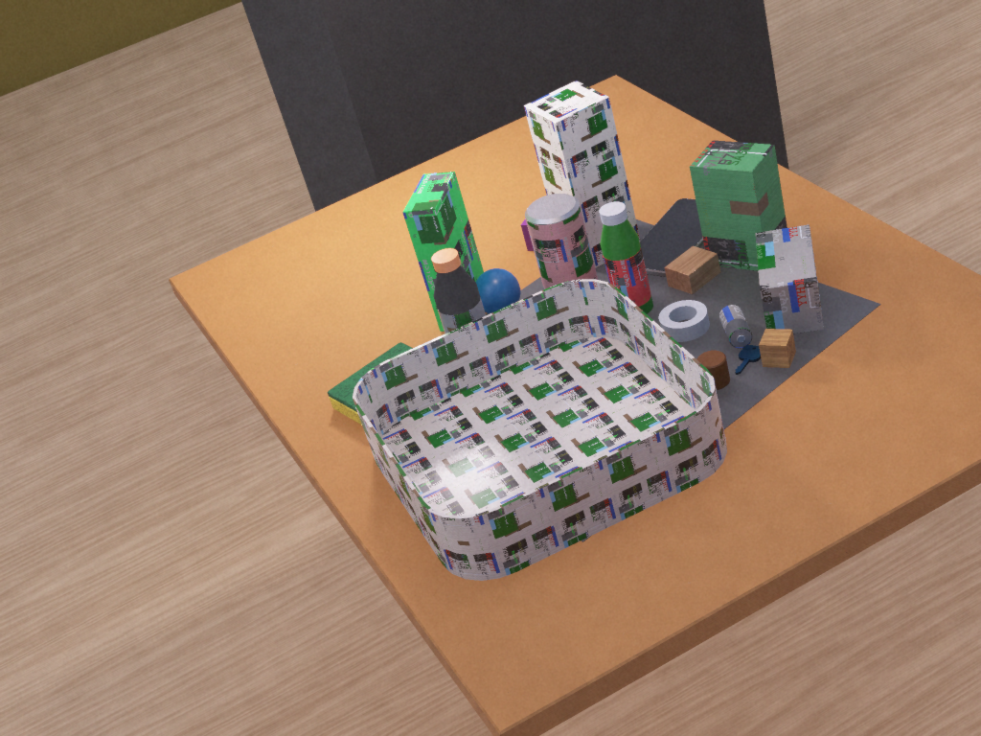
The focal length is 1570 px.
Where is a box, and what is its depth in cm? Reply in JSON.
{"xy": [737, 199], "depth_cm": 179.2}
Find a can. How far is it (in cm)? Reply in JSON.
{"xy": [559, 240], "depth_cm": 182.1}
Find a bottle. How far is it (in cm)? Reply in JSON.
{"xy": [624, 256], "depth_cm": 177.4}
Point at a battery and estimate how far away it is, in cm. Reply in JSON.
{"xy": [736, 326], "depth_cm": 171.6}
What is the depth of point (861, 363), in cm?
165.3
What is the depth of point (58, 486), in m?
3.056
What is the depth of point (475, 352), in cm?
176.4
